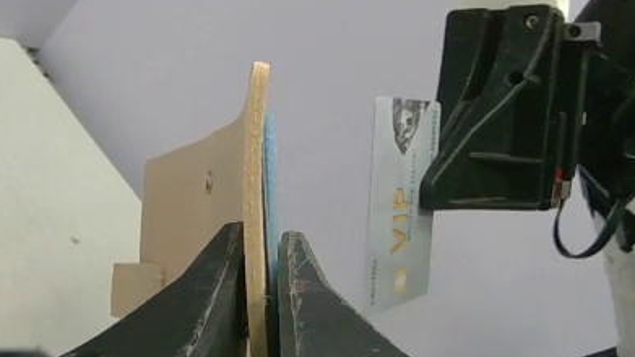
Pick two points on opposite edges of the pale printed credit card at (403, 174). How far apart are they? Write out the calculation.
Physical size ≈ 8.2 cm
Edge pixels: (395, 304), (408, 100)
Size in pixels = √((408 − 395)² + (304 − 100)²) = 204 px
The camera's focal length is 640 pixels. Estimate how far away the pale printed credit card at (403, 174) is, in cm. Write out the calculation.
Distance from the camera = focal length × physical size ÷ size in pixels = 640 × 8.2 ÷ 204 = 25.7 cm
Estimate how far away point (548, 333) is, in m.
0.818
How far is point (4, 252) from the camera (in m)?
0.677
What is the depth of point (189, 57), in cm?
96.7
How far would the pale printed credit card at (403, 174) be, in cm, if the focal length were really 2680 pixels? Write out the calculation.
Distance from the camera = focal length × physical size ÷ size in pixels = 2680 × 8.2 ÷ 204 = 107.7 cm
